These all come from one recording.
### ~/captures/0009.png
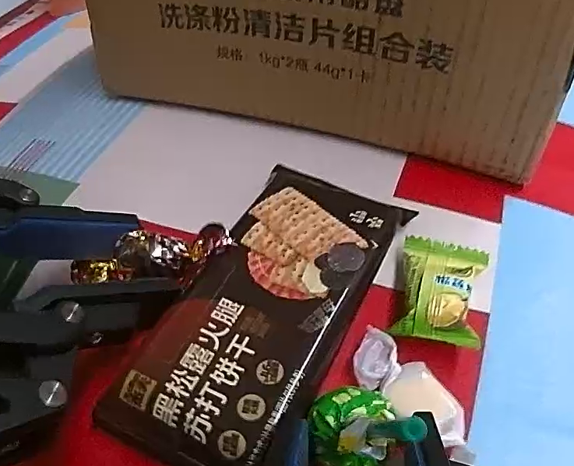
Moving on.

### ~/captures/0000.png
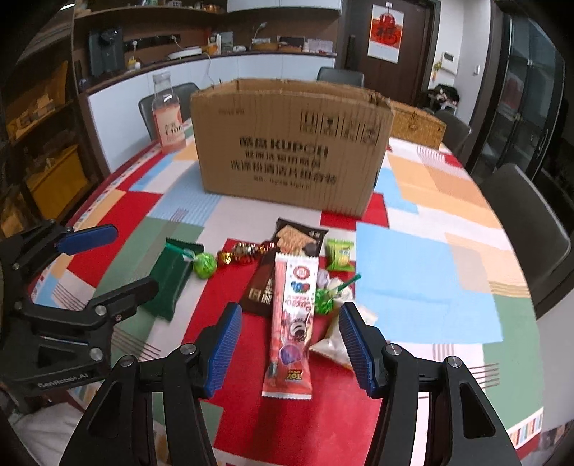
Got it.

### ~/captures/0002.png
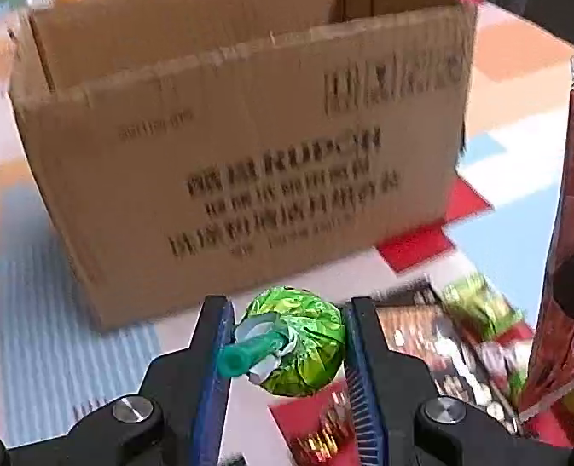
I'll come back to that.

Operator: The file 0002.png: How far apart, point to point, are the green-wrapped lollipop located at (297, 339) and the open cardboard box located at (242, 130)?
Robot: It's about 14.0 cm.
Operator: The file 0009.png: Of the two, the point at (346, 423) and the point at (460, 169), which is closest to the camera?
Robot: The point at (346, 423) is nearer the lens.
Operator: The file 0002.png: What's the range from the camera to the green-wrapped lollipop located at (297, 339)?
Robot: Maybe 11.3 cm.
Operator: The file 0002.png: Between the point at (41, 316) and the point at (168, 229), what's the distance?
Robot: The distance is about 12.0 cm.
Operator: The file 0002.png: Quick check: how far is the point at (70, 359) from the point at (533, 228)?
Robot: I get 30.7 cm.
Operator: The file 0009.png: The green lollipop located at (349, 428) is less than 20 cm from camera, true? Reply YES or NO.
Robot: YES.
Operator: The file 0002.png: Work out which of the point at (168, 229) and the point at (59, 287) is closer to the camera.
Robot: The point at (168, 229), it seems.
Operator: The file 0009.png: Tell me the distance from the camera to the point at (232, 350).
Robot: Looks like 13.4 cm.
